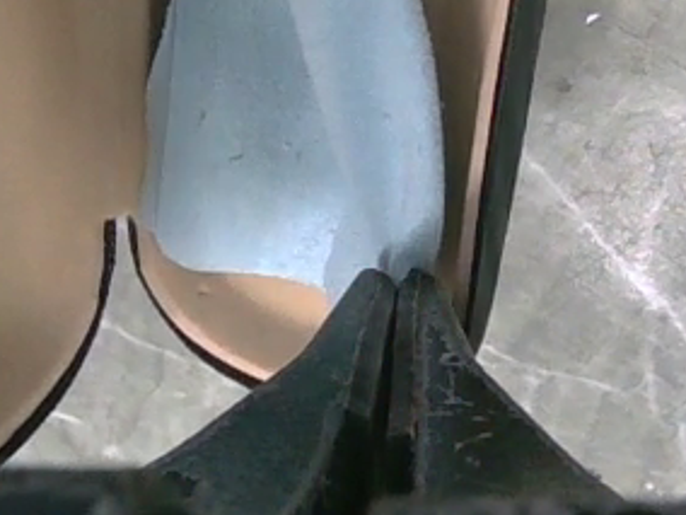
Q1. What's the distance from my viewpoint to the pale blue cloth at (293, 18)?
A1. I'd say 14.4 centimetres.

Q2. What's the z-distance of the spot at pixel (271, 262) from the camera?
A2. Roughly 16.6 centimetres from the viewpoint.

Q3. What's the range from the camera to the spot at pixel (278, 10)?
A3. About 14.6 centimetres.

Q4. Of the two, the spot at pixel (315, 30) and the spot at pixel (141, 443), which one is farther back?
A4. The spot at pixel (141, 443) is deeper.

Q5. Estimate how far from the lens the spot at pixel (213, 346) is.
A5. Looks like 18.0 centimetres.

Q6. How far would I have to move to get from the spot at pixel (433, 168) to the pale blue cloth at (293, 18) in a straight line?
A6. About 2.8 centimetres, straight-line.

Q7. Is the spot at pixel (433, 168) less than 30 centimetres from the camera? Return a boolean.
A7. true

